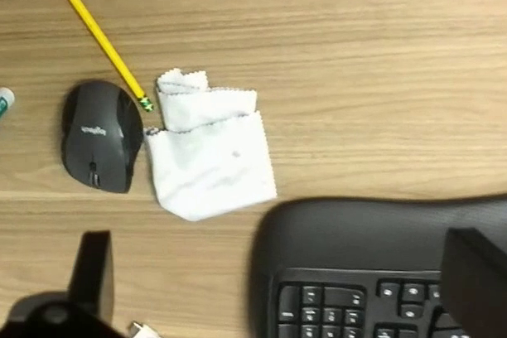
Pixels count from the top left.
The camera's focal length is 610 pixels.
Would the mouse at (94, 139) be narrow enough to fit between fingers spread 150 mm apart?
A) No
B) Yes
Answer: B)
Camera stays still; the mouse at (94, 139) moves. Right or left to be horizontally centred?
A) left
B) right
Answer: B)
